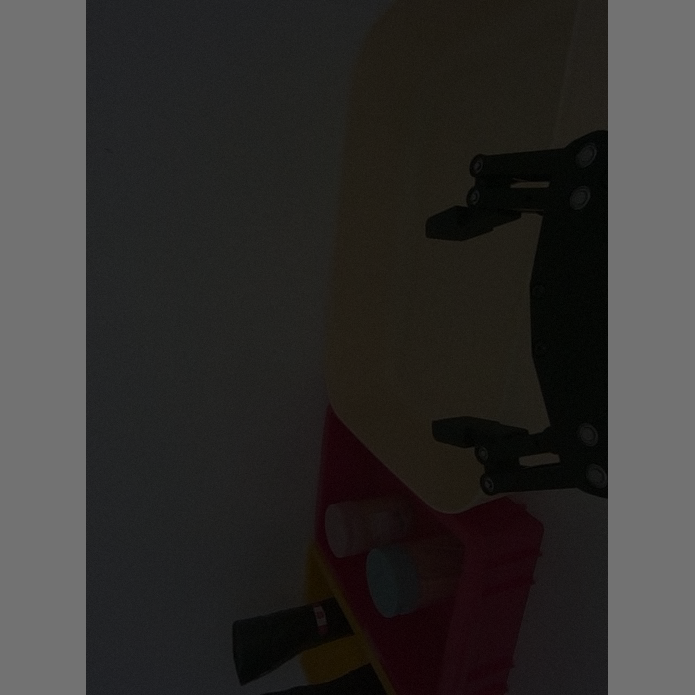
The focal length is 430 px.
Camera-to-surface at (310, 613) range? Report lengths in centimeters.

The picture puts the surface at (310, 613) at a depth of 47.1 centimeters.

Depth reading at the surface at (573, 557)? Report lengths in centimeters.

In camera coordinates, the surface at (573, 557) has a depth of 27.9 centimeters.

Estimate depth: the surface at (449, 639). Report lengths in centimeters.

The estimated depth of the surface at (449, 639) from the camera is 27.6 centimeters.

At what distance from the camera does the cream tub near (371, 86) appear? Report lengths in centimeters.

The cream tub near (371, 86) appears at a camera distance of 37.4 centimeters.

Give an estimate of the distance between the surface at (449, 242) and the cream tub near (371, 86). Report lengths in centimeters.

From the surface at (449, 242) to the cream tub near (371, 86) it is 15.4 centimeters.

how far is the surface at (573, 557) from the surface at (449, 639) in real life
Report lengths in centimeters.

The estimated distance from the surface at (573, 557) to the surface at (449, 639) is 9.8 centimeters.

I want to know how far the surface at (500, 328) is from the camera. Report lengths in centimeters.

The distance from the camera to the surface at (500, 328) is 33.9 centimeters.

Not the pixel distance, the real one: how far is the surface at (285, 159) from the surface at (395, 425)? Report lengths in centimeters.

The distance of the surface at (285, 159) from the surface at (395, 425) is about 26.3 centimeters.

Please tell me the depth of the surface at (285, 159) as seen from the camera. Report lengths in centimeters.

The camera is separated from the surface at (285, 159) by 38.2 centimeters.

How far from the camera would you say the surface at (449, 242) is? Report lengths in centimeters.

Looking through the camera, the surface at (449, 242) is about 38.8 centimeters away.

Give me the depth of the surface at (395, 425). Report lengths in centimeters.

In this image, the depth of the surface at (395, 425) is roughly 40.0 centimeters.

